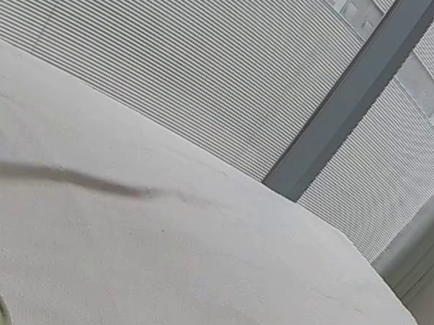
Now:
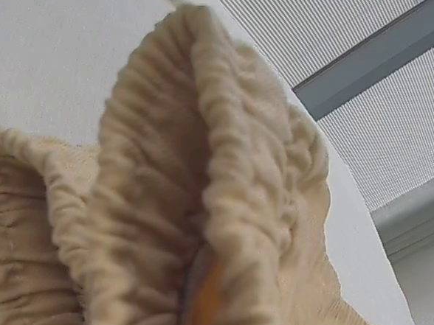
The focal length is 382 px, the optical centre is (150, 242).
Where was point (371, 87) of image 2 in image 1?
[343, 141]
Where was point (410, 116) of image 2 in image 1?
[388, 151]
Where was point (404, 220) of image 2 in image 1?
[416, 247]
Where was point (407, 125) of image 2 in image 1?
[388, 161]
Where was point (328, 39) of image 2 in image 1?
[290, 112]
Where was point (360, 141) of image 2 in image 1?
[350, 191]
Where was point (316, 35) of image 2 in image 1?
[277, 113]
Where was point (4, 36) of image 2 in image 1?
out of view
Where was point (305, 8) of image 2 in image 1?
[259, 93]
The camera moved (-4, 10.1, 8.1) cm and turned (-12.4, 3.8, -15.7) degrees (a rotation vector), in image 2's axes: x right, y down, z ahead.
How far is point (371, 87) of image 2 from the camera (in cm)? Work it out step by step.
Match in image 1: (343, 141)
Lens distortion: too large to triangulate
Estimated depth: about 123.6 cm
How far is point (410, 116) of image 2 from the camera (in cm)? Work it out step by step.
Match in image 1: (388, 151)
Lens distortion: too large to triangulate
Estimated depth: about 132.3 cm
